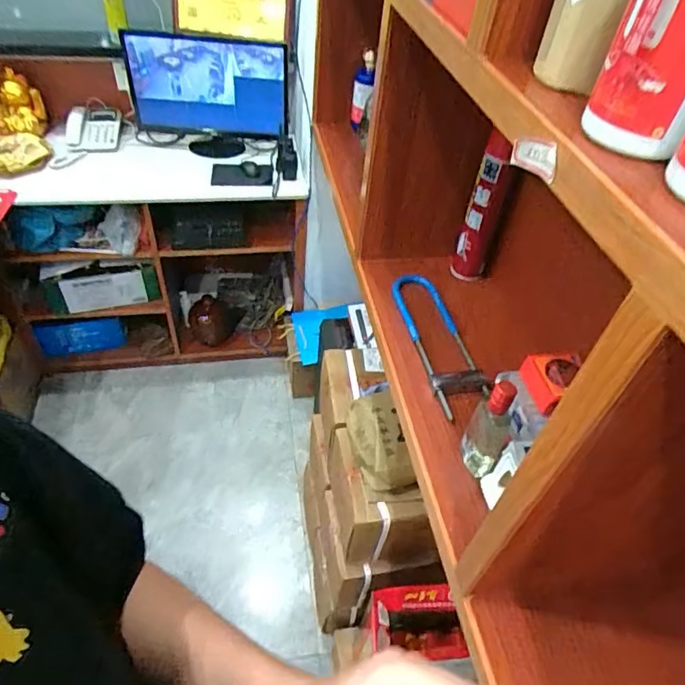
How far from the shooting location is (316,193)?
1.723 m

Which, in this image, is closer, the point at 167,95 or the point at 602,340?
the point at 602,340

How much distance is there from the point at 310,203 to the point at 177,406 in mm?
941

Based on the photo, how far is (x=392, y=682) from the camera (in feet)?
0.956

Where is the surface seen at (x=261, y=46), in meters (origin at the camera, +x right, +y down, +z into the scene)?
(-0.243, -0.889, 1.553)

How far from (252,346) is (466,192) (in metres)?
1.457

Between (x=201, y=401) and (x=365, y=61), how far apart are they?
4.438 feet

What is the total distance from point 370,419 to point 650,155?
0.788 metres

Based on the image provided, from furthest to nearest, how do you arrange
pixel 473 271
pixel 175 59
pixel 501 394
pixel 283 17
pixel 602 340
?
1. pixel 283 17
2. pixel 175 59
3. pixel 473 271
4. pixel 501 394
5. pixel 602 340

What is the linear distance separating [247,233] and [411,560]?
1.155m

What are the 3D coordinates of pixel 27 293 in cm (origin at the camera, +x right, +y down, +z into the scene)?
(-107.6, -16.7, 176.7)

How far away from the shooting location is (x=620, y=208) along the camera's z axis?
0.315 m

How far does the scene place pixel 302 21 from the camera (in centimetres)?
160.4

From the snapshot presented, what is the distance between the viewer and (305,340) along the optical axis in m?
1.972

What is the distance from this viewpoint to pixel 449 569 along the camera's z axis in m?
0.632

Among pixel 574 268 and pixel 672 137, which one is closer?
pixel 672 137

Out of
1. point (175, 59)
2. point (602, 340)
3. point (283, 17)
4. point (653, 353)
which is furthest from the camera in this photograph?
point (283, 17)

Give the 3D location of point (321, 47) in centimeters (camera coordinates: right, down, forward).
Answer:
(-6.6, -91.4, 160.1)

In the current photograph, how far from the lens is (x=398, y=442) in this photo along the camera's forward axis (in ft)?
3.410

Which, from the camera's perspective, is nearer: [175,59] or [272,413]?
[175,59]

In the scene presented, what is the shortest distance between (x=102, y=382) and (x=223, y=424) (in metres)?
0.538

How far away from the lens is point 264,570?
63.83 inches

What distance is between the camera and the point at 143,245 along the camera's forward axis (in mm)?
1716
